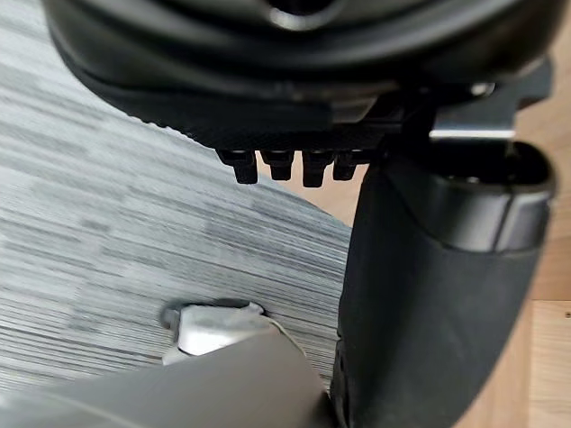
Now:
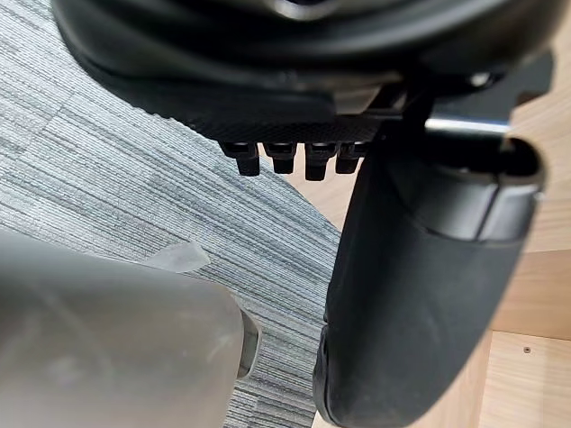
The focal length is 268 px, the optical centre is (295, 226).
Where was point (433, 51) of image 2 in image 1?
on the gripper
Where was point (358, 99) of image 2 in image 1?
on the gripper
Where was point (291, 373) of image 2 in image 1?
hidden
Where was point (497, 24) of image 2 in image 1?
on the gripper
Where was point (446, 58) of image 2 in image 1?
on the gripper
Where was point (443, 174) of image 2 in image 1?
on the gripper
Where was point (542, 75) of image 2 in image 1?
on the gripper
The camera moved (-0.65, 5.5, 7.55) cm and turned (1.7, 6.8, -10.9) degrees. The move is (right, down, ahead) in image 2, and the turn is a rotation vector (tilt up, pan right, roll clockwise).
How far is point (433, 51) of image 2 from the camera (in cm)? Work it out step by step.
Match in image 1: it moves with the camera, so can't triangulate
Depth by eye: about 4.0 cm
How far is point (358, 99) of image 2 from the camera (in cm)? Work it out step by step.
Match in image 1: it moves with the camera, so can't triangulate
Depth by eye: about 4.8 cm
